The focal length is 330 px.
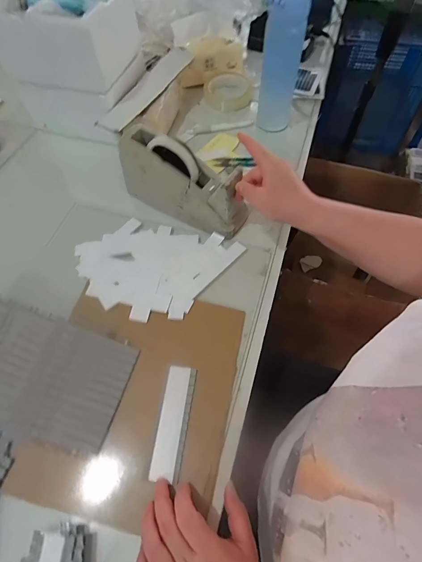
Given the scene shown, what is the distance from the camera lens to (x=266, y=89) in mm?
616

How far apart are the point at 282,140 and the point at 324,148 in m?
1.136

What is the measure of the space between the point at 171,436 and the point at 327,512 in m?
0.182

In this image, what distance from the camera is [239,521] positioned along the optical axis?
334 millimetres

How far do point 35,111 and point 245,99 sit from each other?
16.70 inches

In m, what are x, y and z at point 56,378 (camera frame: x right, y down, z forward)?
(-0.180, 0.113, 0.379)

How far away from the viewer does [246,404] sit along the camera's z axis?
0.407 metres

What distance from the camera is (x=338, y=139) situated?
1646 mm

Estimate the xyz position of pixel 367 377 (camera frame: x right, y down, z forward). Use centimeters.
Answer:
(13.7, 8.4, 28.5)

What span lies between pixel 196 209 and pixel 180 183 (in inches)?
1.82

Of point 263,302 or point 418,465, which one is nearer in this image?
point 418,465

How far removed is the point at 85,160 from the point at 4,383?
0.471 meters

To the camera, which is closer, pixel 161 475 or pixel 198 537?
pixel 198 537

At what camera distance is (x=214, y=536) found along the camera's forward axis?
0.312 m

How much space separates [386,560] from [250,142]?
42.6 centimetres

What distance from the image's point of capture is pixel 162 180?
50.0 cm

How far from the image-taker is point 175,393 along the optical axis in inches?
15.67

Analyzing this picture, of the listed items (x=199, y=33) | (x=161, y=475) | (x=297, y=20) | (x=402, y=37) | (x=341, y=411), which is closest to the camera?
(x=341, y=411)

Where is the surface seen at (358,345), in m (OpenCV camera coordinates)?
(0.393, 0.170, 0.867)

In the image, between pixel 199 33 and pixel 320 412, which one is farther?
pixel 199 33

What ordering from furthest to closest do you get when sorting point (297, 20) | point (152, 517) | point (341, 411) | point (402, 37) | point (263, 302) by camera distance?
1. point (402, 37)
2. point (297, 20)
3. point (263, 302)
4. point (152, 517)
5. point (341, 411)

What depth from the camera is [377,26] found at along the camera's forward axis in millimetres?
1269

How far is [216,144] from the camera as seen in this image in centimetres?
64.8
